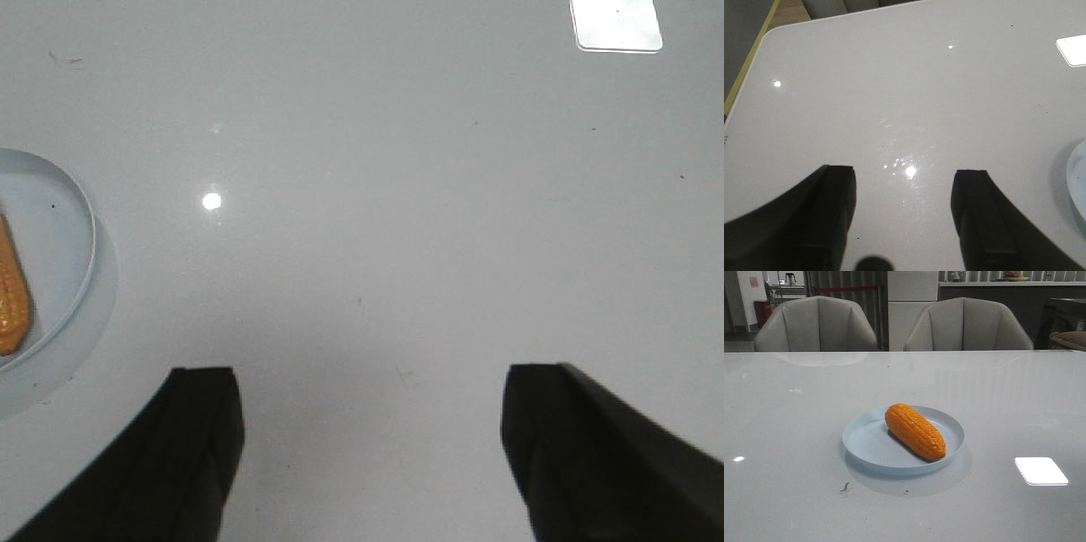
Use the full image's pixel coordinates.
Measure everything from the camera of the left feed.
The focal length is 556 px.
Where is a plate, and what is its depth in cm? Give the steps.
Pixel: (56, 241)
Edge pixels: (48, 161), (48, 343)
Span in pixels = 343 - 161 = 182 px
Real span ~ 14.0 cm
Depth = focal length * real span / span in pixels = 556 * 14.0 / 182 = 42.8 cm
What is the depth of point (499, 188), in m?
0.442
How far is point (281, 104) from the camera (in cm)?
47.1
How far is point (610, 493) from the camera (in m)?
0.078
